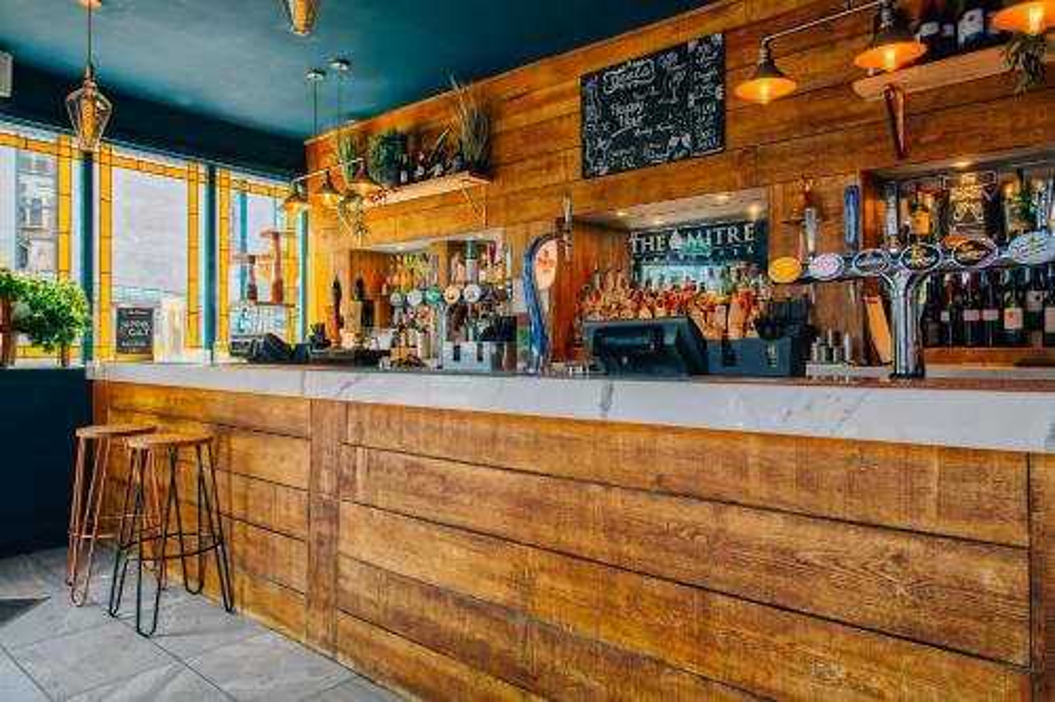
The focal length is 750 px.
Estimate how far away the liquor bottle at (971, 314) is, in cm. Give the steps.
Endpoints: (970, 272), (973, 346)
Real span ≈ 32.7 cm
Span in pixels = √((973 - 970)² + (346 - 272)²) = 74 px
Depth = focal length × real span / span in pixels = 750 × 32.7 / 74 = 331.4 cm
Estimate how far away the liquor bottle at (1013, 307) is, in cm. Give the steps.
Endpoints: (1013, 277), (1015, 346)
Real span ≈ 29.3 cm
Span in pixels = √((1015 - 1013)² + (346 - 277)²) = 69 px
Depth = focal length × real span / span in pixels = 750 × 29.3 / 69 = 318.5 cm
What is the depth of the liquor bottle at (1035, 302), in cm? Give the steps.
Endpoints: (1040, 267), (1030, 330)
Real span ≈ 27.0 cm
Span in pixels = √((1040 - 1030)² + (330 - 267)²) = 64 px
Depth = focal length × real span / span in pixels = 750 × 27.0 / 64 = 316.4 cm
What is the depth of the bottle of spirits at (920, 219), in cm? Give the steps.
Endpoints: (921, 190), (921, 241)
Real span ≈ 23.3 cm
Span in pixels = 241 - 190 = 51 px
Depth = focal length × real span / span in pixels = 750 × 23.3 / 51 = 342.6 cm
